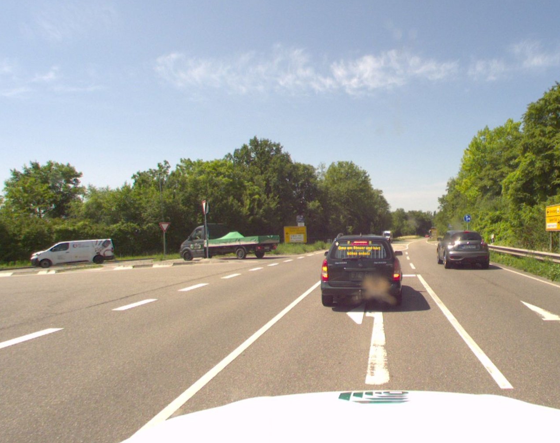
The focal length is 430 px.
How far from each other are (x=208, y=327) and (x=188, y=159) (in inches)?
2017

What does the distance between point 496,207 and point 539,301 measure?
2886cm

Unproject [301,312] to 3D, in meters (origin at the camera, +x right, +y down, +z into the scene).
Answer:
(0.47, 1.71, 8.28)

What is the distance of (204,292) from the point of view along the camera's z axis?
11607mm

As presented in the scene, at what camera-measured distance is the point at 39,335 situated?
7345 millimetres

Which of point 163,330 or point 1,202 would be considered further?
point 1,202

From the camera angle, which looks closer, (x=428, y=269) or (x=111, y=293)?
(x=111, y=293)

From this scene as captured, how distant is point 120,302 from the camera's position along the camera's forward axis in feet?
34.8

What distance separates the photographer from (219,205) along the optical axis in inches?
1984

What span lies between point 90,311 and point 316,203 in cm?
5914

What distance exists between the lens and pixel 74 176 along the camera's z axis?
51.4 m

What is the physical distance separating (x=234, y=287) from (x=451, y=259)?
8086 mm

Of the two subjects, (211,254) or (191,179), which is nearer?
(211,254)

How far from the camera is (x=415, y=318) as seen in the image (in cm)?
707

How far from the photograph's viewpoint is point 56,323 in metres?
8.28

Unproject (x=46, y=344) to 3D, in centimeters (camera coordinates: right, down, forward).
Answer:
(-315, 171, 678)

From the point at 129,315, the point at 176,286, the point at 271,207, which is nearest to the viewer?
the point at 129,315

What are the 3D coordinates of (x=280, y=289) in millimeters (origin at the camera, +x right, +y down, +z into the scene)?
(105, 1785, 11674)

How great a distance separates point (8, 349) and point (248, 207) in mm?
46007

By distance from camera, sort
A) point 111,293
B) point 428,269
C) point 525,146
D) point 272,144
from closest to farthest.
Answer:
point 111,293, point 428,269, point 525,146, point 272,144

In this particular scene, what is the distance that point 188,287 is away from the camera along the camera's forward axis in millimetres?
12746

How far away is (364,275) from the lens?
802cm

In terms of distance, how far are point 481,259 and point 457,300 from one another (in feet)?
23.2
